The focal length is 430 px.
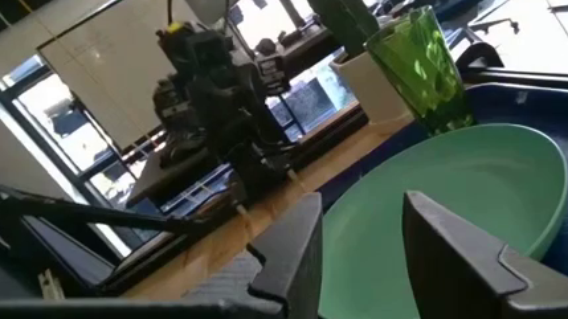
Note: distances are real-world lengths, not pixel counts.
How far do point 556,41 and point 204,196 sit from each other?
2774 mm

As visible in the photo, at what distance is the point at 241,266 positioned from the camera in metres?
0.069

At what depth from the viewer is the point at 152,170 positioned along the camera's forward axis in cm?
130.2

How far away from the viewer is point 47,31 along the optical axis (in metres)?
3.488

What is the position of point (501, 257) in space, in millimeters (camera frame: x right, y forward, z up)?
(36, 69, -16)

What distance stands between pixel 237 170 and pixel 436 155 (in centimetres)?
38.8

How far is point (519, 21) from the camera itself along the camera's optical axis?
10.739 feet

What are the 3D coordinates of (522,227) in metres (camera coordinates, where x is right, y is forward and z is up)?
(0.188, 0.326, -0.054)

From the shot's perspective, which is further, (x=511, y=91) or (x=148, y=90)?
(x=148, y=90)

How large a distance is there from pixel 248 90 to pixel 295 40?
2.761 feet

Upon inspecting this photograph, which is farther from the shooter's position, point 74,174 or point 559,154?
point 74,174

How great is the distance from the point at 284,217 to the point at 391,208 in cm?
39.8

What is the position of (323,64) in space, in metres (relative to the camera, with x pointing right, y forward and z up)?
(0.113, 1.190, 0.267)

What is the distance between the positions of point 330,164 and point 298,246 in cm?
64.1

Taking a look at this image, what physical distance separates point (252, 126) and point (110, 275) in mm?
398

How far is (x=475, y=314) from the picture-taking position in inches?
2.60

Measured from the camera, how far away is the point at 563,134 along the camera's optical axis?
1.321 ft

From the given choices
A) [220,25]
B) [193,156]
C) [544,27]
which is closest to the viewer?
[193,156]

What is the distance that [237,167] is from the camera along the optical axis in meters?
0.766

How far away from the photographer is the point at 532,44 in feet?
9.360

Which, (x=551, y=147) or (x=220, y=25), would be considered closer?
(x=551, y=147)

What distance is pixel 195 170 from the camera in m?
1.126

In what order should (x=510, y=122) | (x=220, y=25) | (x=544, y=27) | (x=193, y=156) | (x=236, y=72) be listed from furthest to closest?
(x=544, y=27)
(x=220, y=25)
(x=193, y=156)
(x=236, y=72)
(x=510, y=122)
